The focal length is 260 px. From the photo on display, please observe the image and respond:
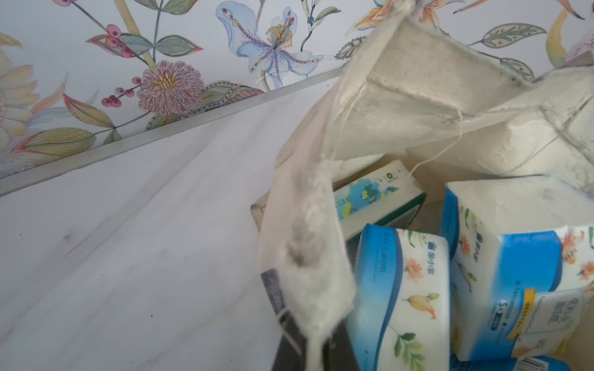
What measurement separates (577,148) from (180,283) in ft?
1.224

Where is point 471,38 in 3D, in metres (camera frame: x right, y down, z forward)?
(0.326, -0.257, 0.449)

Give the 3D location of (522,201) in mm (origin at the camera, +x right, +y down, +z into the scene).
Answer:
(168, 11, 183)

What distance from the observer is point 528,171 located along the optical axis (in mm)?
195

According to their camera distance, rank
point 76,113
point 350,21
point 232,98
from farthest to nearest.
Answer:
point 350,21 → point 232,98 → point 76,113

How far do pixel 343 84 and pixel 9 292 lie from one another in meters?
0.360

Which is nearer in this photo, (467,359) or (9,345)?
(467,359)

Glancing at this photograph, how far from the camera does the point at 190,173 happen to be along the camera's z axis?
0.361 m

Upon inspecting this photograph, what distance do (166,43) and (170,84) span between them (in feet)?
0.185

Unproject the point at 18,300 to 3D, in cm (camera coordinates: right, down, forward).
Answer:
(-25.7, 9.9, 27.1)

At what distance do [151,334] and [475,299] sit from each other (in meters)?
0.293

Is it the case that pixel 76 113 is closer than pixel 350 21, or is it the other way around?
pixel 76 113

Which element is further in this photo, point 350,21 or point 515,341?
point 350,21

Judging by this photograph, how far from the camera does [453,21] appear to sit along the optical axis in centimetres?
46.2

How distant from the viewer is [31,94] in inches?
11.49

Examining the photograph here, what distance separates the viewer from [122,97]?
1.143ft

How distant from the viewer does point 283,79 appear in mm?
489

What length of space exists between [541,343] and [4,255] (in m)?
0.490

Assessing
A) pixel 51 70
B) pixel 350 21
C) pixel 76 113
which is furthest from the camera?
pixel 350 21

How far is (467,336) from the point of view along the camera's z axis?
203 millimetres

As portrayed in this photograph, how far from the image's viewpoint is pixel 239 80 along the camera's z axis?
443 mm

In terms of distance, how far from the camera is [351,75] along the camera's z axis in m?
0.093

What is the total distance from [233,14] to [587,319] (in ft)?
1.560
